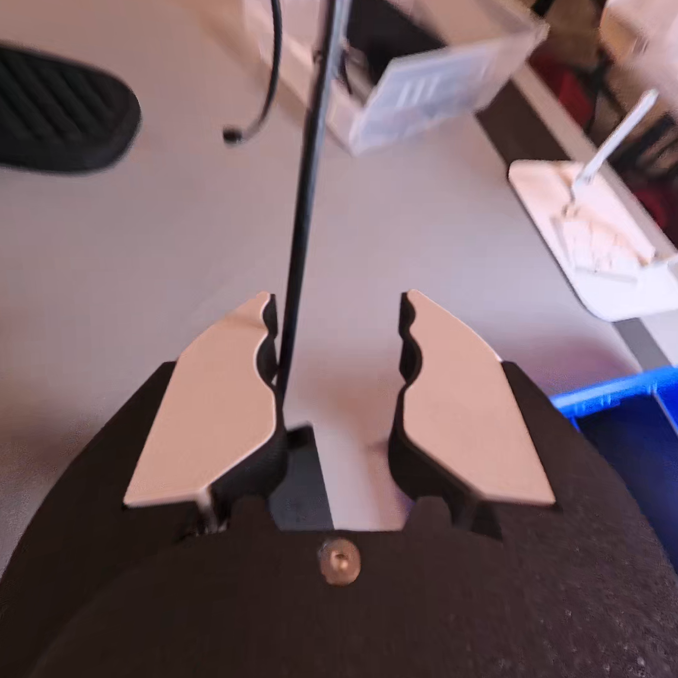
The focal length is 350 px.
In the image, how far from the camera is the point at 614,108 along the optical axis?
2086mm

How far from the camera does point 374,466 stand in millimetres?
252

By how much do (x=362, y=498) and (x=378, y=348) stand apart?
11.1 cm

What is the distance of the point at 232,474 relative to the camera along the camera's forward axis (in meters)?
0.07

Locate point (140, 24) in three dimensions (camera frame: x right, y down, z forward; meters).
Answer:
(-0.224, -0.357, 0.372)

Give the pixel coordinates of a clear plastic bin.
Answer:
(419,82)

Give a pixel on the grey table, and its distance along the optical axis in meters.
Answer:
[150,261], 0.267 meters

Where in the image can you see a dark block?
(298, 477)

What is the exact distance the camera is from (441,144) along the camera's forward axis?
1.387ft

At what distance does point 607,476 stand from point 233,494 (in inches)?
2.75

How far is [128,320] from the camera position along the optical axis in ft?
0.81

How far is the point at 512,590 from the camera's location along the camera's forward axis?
4.9 centimetres

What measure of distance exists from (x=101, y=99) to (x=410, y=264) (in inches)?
12.22

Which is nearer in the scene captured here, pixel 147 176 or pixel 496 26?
pixel 147 176

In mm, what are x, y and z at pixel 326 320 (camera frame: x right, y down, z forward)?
(-10, -17, 286)

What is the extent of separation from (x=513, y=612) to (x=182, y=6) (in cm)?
61.0

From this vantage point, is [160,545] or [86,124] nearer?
[160,545]

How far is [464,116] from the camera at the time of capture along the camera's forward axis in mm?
460

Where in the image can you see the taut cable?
(306, 172)

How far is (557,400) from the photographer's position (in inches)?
7.30

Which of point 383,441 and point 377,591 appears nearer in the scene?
point 377,591
